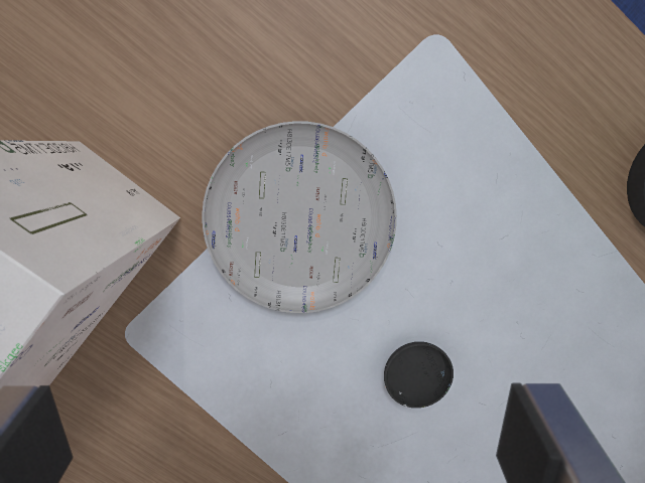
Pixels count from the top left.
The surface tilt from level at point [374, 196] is 23°.
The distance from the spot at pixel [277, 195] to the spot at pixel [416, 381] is 0.19 metres.
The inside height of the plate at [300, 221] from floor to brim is 0.01 metres.
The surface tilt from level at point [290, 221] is 0°.
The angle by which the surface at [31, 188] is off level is 90°.
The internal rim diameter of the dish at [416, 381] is 0.05 metres.
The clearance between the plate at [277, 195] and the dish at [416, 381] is 0.06 metres.
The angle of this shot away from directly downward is 12°.
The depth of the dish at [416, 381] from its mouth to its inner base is 0.01 metres.
